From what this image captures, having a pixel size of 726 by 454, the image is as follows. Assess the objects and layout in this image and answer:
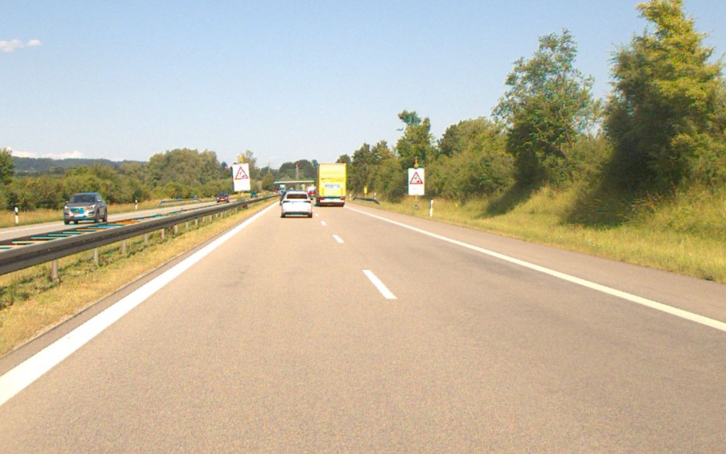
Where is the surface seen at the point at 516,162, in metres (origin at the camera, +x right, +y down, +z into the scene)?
(8.56, -3.41, 64.29)

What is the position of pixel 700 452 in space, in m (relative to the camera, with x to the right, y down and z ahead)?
(1.99, 1.27, 6.89)

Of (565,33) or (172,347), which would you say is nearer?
(172,347)

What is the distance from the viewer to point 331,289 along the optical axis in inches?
690

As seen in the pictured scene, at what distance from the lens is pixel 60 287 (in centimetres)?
1723

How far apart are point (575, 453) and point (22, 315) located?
27.4ft

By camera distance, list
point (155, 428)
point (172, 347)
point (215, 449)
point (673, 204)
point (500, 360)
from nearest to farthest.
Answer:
point (215, 449) < point (155, 428) < point (500, 360) < point (172, 347) < point (673, 204)

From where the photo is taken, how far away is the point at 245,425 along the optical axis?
7.56 m

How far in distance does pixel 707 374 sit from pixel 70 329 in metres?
6.58

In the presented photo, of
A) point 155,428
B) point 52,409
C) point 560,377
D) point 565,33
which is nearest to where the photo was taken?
point 155,428

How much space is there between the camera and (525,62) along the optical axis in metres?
57.9

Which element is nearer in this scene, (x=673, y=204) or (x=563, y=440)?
(x=563, y=440)

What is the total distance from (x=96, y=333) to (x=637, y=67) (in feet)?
102

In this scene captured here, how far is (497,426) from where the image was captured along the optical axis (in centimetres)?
764

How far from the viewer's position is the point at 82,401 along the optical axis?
27.1 feet

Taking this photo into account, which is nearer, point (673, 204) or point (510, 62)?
point (673, 204)

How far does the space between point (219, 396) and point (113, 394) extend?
0.79 metres

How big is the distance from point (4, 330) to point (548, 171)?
5178 centimetres

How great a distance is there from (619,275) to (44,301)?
10861 mm

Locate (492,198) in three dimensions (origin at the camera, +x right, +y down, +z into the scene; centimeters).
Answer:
(760, -161, 6736)

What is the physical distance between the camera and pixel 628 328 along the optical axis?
13.1m

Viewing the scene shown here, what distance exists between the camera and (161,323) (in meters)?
12.9

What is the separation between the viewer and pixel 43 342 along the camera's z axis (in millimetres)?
11264
